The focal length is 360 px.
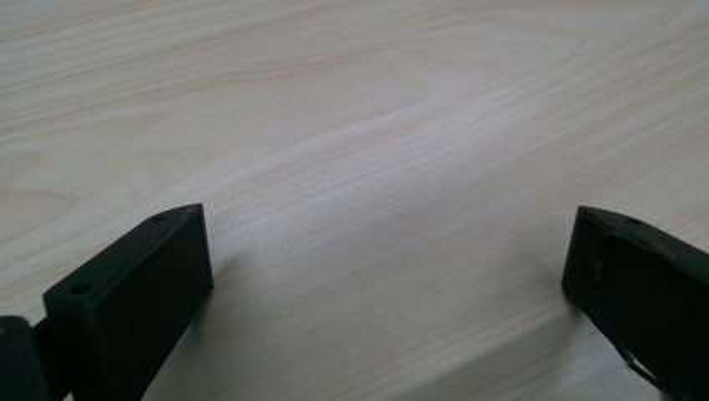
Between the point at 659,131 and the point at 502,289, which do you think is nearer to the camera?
the point at 502,289

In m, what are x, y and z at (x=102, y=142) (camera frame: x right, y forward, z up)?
(-0.085, 0.122, 0.020)

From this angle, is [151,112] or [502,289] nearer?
[502,289]

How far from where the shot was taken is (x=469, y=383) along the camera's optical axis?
93mm

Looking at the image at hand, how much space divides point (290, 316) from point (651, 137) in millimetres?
133

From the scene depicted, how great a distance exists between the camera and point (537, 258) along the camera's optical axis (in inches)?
4.17

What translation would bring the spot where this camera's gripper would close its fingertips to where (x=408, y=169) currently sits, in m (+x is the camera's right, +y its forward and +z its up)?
(0.008, 0.004, 0.018)

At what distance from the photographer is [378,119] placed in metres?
0.126

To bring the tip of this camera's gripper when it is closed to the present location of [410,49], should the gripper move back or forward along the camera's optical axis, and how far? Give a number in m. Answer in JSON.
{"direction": "forward", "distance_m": 0.026}

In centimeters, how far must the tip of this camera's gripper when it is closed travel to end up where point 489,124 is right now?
5.1

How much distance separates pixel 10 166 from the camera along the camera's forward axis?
11.8cm

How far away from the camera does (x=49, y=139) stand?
0.122 metres

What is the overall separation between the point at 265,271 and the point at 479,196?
6.9 centimetres

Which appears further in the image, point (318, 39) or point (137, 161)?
point (318, 39)

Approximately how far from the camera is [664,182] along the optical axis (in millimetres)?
116

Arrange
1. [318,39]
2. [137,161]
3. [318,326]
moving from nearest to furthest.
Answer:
[318,326]
[137,161]
[318,39]

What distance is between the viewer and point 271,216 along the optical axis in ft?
0.364

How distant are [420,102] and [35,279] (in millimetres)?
131

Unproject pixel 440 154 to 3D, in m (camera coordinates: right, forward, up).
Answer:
(0.028, 0.120, 0.015)

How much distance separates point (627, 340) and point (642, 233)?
0.78 inches

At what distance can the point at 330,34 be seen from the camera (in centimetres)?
14.3

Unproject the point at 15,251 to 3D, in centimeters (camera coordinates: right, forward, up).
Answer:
(-10.0, 10.6, -1.5)

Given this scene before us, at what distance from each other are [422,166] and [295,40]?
7.3 cm

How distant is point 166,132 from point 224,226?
0.042 meters

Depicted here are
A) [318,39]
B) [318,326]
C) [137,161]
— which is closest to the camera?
[318,326]

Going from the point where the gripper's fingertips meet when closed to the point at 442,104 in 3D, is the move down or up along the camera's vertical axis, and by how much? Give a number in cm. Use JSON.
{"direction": "up", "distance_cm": 4.2}

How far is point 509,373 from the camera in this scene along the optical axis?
9.4 centimetres
